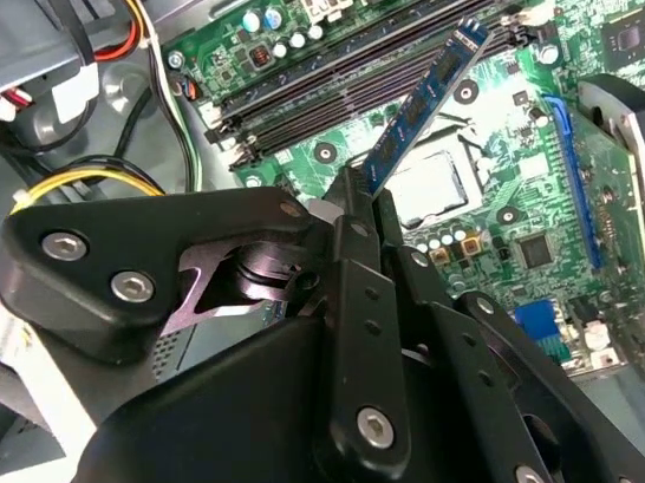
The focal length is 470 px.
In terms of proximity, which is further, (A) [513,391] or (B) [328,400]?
(A) [513,391]

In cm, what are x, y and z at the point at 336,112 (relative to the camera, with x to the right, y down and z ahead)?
(0.7, -6.3, 22.7)

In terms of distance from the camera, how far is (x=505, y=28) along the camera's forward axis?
198 mm

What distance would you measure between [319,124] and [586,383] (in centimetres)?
20.4

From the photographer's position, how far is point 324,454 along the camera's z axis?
2.50 inches

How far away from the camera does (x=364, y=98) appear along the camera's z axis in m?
0.221

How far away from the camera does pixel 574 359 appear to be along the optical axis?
0.268 meters

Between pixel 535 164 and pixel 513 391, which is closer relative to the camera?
pixel 513 391

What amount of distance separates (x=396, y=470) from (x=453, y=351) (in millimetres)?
33

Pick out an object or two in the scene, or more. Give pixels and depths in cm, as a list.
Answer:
- ram (421, 105): 14.9 cm

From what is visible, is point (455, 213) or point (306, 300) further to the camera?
point (455, 213)

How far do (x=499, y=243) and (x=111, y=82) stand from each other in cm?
22.9

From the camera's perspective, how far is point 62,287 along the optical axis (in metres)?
0.068

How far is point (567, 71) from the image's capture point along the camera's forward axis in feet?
0.695

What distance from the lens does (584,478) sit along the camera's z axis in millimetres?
85

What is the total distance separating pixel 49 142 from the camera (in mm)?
264

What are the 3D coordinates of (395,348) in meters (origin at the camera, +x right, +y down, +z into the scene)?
(0.013, 0.019, 0.083)

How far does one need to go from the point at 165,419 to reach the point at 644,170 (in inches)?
6.89
